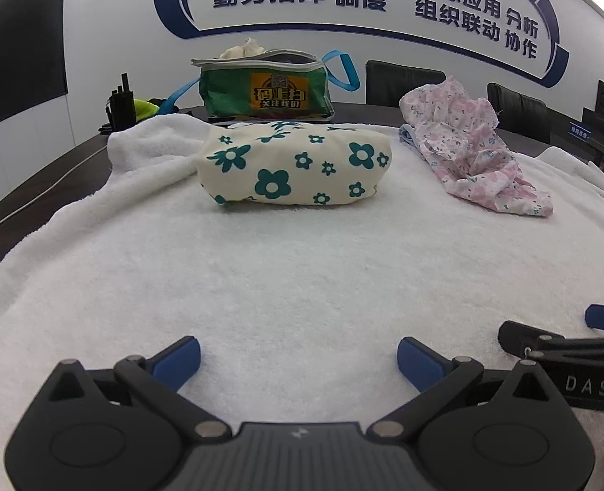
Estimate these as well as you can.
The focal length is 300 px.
> What's the camera's distance to the crumpled pink floral garment at (471, 148)? Reply in plain English.
13.2 inches.
> Is the white fleece cover at (301, 268) more in the foreground than the green bag at (266, 89)?
Yes
> In this picture, how far from the camera is the surface at (294, 189)? Reply in plain English.
I'd say 10.2 inches.
> If I'm looking through this camera, how far away is the surface at (514, 125)? Reply in plain English.
Its depth is about 51.3 inches.
> The surface at (433, 345) and the surface at (75, 236): which is further from the camera? Reply in plain English.
That's the surface at (75, 236).
